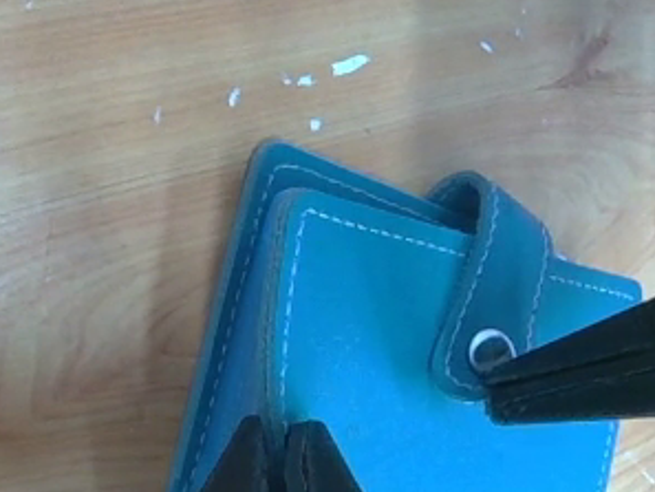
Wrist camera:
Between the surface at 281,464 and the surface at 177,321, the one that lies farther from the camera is the surface at 177,321.
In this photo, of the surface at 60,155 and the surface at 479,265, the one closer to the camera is the surface at 60,155.
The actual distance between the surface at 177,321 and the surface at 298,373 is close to 2.2 cm.
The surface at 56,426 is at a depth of 13.9 cm.
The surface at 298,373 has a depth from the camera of 14.5 cm.
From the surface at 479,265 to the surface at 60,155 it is 7.3 cm.
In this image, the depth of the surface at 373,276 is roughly 15.3 cm.
